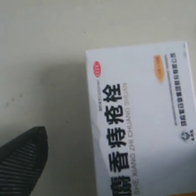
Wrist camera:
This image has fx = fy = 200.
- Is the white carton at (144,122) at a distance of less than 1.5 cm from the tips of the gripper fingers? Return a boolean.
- false
